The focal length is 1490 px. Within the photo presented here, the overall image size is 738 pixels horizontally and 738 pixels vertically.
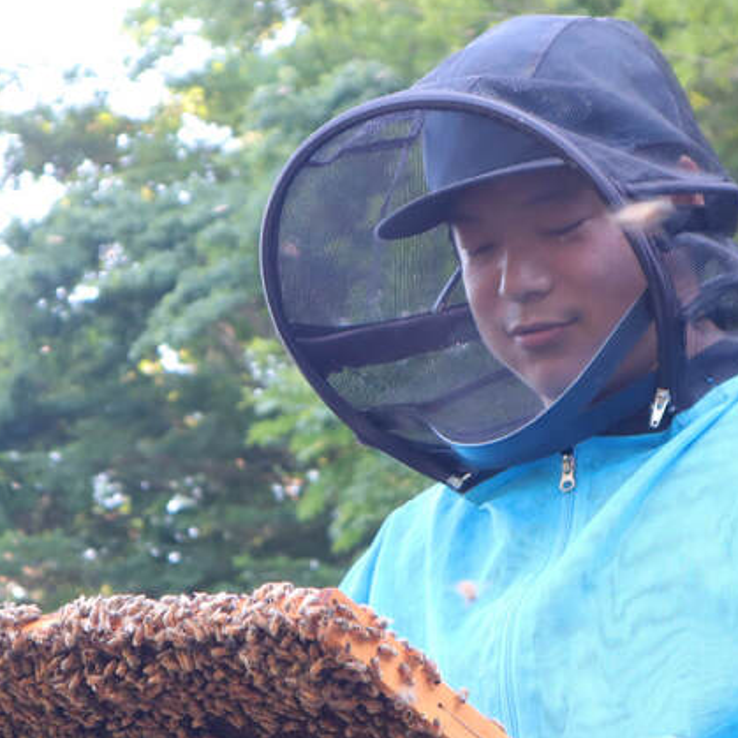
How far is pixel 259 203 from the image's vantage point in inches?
394

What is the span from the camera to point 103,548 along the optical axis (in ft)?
39.4

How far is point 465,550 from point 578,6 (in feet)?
23.7

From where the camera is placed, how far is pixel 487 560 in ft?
8.12

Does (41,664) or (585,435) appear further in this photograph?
(585,435)

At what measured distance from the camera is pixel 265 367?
10.6m

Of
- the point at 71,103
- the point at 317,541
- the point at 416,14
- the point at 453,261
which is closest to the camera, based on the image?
the point at 453,261

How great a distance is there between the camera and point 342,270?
2795 millimetres

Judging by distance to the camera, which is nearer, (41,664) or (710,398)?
(41,664)

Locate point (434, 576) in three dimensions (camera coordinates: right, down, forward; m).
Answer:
(0.11, 0.36, 2.55)

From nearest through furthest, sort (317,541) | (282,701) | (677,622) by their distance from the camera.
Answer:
(282,701), (677,622), (317,541)

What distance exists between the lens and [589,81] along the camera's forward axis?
2.39m

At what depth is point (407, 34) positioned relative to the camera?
9.64 metres

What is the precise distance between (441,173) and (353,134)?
231mm

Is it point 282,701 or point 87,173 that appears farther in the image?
point 87,173

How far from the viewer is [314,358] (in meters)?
2.79

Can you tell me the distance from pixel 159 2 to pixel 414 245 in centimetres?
1145

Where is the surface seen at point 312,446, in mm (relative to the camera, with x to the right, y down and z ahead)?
(-352, 484, 9269)

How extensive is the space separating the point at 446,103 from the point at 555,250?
292 mm

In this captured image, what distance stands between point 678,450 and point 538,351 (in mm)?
311

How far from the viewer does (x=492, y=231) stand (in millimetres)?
2490

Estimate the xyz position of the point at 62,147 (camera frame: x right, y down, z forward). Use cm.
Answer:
(-285, -206, 1394)

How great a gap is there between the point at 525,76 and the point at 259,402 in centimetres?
755
